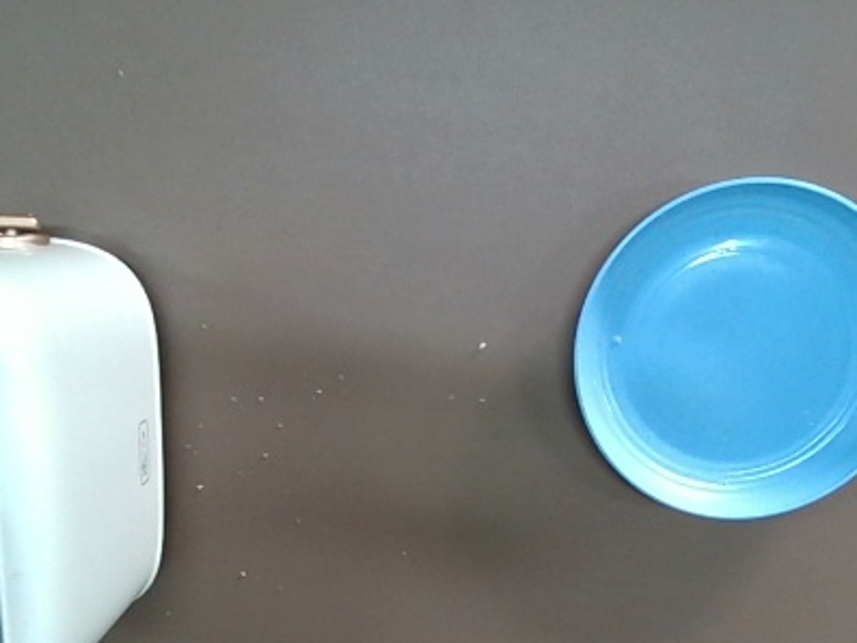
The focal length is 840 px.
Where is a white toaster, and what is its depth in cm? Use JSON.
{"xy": [55, 460], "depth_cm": 37.4}
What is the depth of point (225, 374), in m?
0.514
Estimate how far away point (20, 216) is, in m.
0.449
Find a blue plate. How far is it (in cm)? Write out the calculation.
Location: (750, 350)
Edge pixels: (749, 180), (749, 518)
Apparent size = 518 − 180 = 338 px
Physical size ≈ 19.6 cm
Depth = focal length × physical size ÷ apparent size = 840 × 19.6 ÷ 338 = 48.7 cm
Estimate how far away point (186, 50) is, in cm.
46.9
